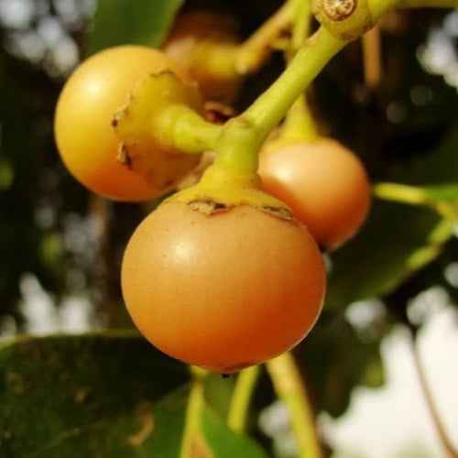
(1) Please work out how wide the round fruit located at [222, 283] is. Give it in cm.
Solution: 1.6
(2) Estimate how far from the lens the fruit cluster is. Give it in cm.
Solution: 9.7
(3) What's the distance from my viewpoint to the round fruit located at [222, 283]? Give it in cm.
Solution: 9.5
